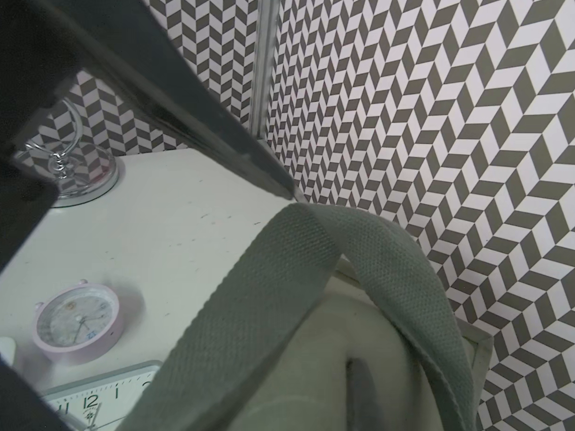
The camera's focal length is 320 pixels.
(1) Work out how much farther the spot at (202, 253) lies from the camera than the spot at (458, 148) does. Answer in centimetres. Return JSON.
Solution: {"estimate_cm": 22.0}
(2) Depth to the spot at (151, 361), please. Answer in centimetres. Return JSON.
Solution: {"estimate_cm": 42.4}
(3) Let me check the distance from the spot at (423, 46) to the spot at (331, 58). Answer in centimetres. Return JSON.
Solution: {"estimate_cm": 17.1}
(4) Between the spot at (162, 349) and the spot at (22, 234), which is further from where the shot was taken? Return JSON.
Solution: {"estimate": "spot at (162, 349)"}
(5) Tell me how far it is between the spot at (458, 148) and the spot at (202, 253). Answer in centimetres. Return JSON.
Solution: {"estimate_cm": 42.1}
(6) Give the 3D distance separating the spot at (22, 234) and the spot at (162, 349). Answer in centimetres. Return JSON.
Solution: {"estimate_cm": 38.8}
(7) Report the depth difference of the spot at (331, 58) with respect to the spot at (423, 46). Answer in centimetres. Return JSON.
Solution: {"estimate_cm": 13.8}
